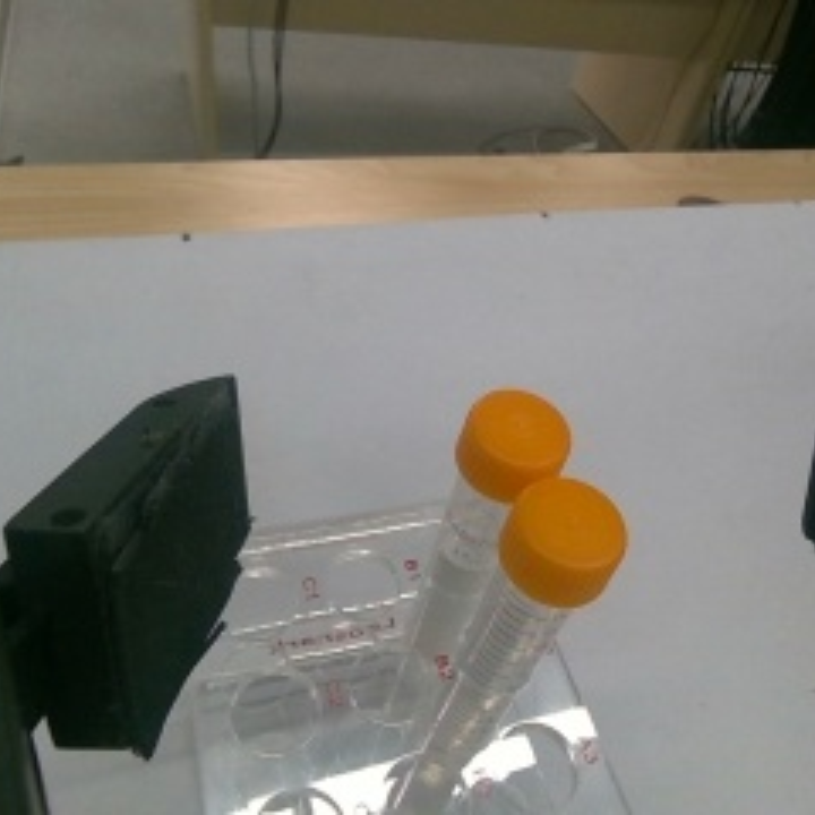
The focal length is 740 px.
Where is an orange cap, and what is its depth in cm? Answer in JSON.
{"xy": [565, 534], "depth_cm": 12.4}
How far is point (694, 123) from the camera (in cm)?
175.3
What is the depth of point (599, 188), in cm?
50.3
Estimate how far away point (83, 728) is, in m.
0.069
